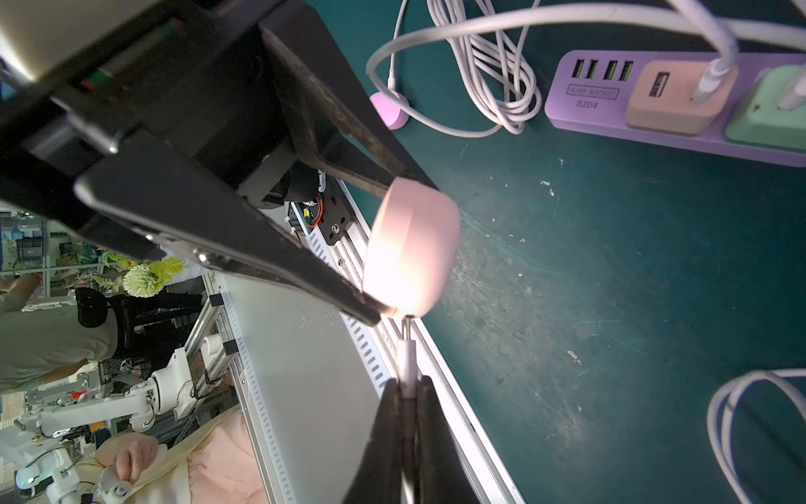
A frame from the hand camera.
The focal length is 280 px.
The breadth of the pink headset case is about 0.027 metres.
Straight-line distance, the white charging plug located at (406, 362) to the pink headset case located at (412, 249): 0.035 metres.
